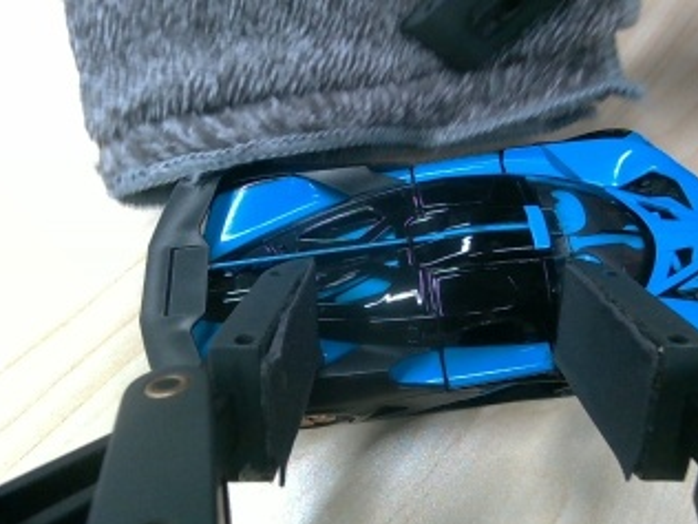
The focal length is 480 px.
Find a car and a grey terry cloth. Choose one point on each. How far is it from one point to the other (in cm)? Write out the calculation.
Car: at (440, 237), depth ≈ 9.7 cm
Grey terry cloth: at (228, 82), depth ≈ 12.5 cm
Offset across the image ≈ 6.8 cm
Depth offset = 12.5 - 9.7 = 2.8 cm
Total distance = √(offset across the image² + depth offset²) = √(6.8² + 2.8²) = 7.4 cm
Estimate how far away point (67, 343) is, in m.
0.14
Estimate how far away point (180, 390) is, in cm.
6.3
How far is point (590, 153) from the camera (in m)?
0.12
